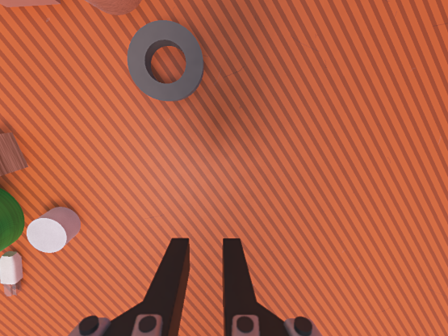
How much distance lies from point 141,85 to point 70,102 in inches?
2.83

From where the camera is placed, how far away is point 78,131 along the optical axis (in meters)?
0.209

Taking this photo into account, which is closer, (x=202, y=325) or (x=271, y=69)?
(x=271, y=69)

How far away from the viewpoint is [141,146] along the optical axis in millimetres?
216

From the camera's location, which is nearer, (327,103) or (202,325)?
(327,103)

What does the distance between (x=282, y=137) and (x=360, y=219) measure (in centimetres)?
12.1

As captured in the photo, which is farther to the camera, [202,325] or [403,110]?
[202,325]

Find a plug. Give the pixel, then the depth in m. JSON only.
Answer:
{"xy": [10, 272], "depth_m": 0.228}

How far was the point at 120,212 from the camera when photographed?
0.231m

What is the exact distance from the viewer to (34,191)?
221 mm

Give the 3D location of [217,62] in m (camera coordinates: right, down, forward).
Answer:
(-0.006, -0.091, 0.200)

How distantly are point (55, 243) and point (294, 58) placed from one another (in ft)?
0.881

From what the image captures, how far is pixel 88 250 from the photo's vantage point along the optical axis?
9.45 inches

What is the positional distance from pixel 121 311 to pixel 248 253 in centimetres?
15.6

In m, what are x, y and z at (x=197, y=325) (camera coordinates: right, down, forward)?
(-0.031, 0.178, 0.271)

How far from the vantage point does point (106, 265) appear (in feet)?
0.806

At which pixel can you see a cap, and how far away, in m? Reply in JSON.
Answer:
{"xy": [53, 229], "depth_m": 0.207}

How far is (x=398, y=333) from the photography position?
11.37 inches

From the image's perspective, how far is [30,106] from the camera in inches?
7.94
